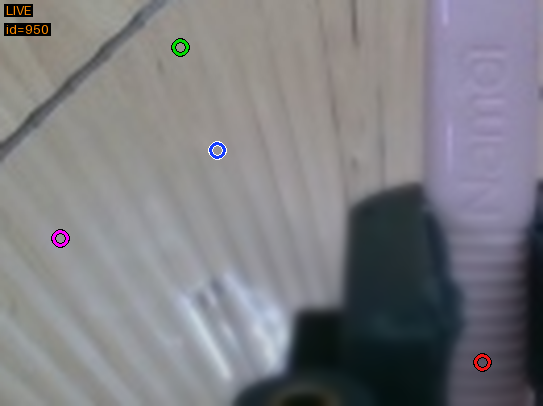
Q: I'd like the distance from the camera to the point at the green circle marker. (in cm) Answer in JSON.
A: {"result_cm": 26.5}
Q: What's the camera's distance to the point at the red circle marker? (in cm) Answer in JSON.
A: {"result_cm": 9.8}
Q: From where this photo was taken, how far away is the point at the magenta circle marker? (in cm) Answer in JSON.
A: {"result_cm": 23.7}
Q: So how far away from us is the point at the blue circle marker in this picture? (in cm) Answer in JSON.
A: {"result_cm": 24.5}
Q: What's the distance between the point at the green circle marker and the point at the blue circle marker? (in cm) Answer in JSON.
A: {"result_cm": 3.9}
